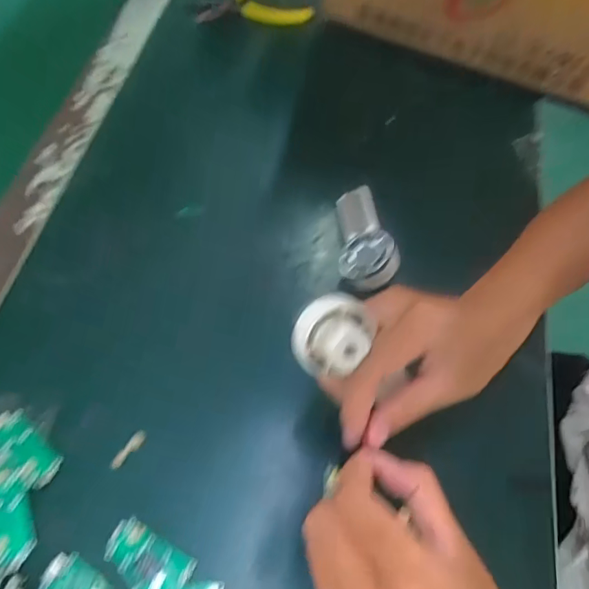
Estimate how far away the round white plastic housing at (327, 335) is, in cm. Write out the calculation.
Opposite edges: (333, 292), (332, 378)
True size: about 4.3 cm
Apparent size = sqrt((333 - 332)^2 + (378 - 292)^2) = 86 px
Focal length: about 490 px
Distance from the camera = focal length * true size / apparent size = 490 * 4.3 / 86 = 24.5 cm
